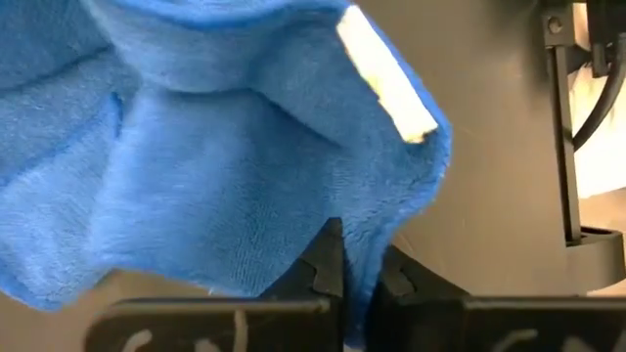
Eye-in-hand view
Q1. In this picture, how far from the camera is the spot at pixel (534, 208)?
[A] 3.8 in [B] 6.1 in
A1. B

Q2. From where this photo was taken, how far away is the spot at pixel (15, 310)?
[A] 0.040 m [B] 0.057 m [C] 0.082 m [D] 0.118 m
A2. D

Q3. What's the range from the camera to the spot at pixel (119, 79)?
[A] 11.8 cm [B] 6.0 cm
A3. A

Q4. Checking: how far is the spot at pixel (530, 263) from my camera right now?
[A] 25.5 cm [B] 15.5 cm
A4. B

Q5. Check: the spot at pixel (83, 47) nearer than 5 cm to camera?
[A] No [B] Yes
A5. A

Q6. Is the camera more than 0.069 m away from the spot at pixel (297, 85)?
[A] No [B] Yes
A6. B

